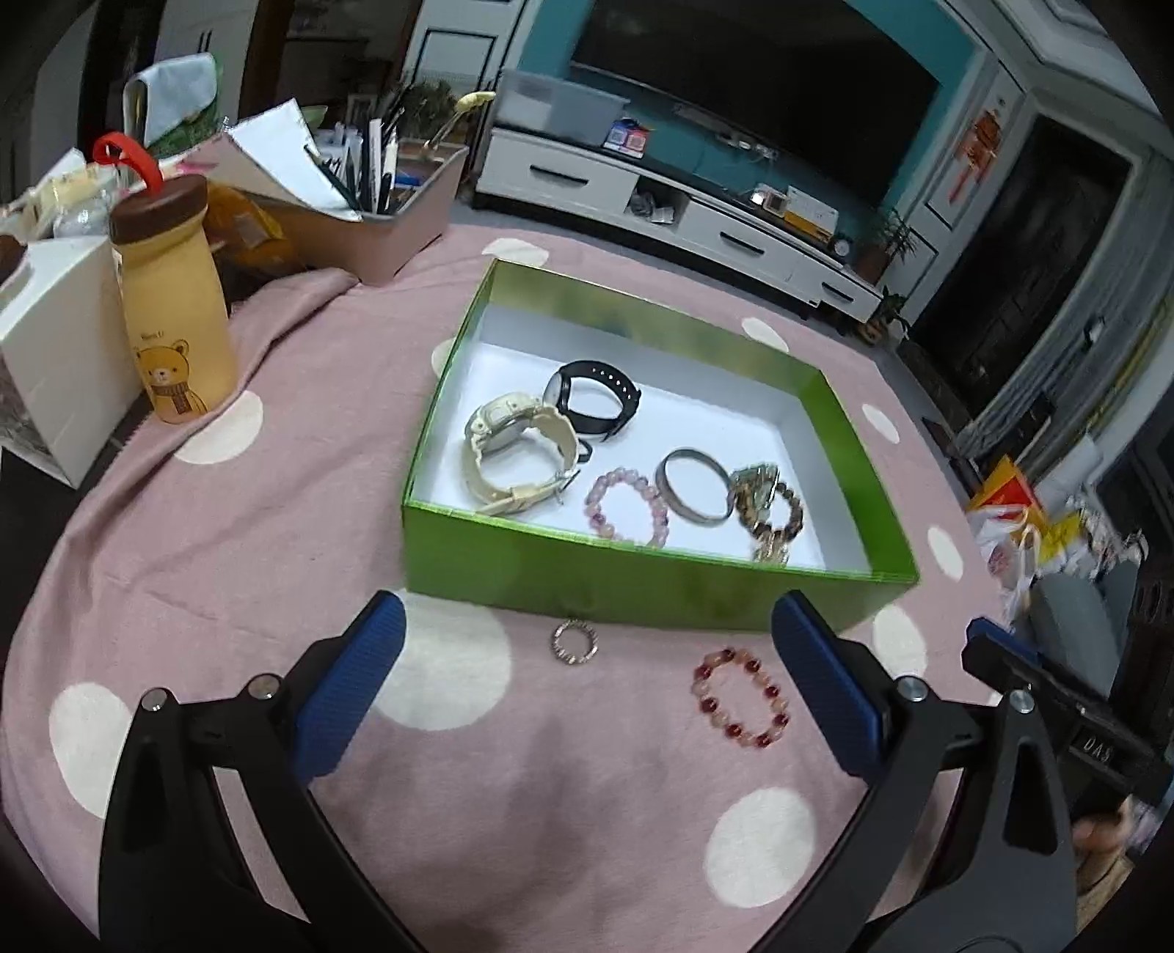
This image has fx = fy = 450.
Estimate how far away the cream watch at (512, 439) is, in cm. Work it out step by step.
True size ≈ 5.8 cm
Edge pixels: (496, 399), (539, 502)
Apparent size = √((539 − 496)² + (502 − 399)²) = 112 px
Depth = focal length × true size ÷ apparent size = 450 × 5.8 ÷ 112 = 23.3 cm
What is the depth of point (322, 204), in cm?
24.8
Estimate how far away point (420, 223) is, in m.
0.356
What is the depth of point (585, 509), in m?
0.256
